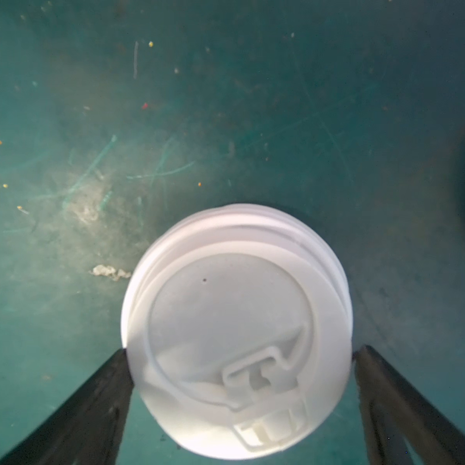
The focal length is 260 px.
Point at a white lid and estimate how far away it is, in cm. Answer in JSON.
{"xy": [236, 309], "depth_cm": 8.7}
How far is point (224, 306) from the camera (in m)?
0.087
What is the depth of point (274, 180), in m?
0.102
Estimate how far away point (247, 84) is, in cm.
9.5
